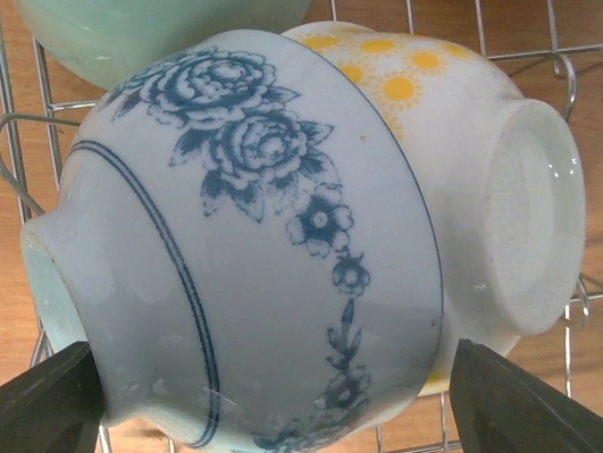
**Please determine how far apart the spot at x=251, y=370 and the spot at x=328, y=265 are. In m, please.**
Approximately 0.024 m

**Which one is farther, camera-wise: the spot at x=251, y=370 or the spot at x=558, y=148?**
The spot at x=558, y=148

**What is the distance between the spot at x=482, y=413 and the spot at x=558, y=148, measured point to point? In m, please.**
Approximately 0.071 m

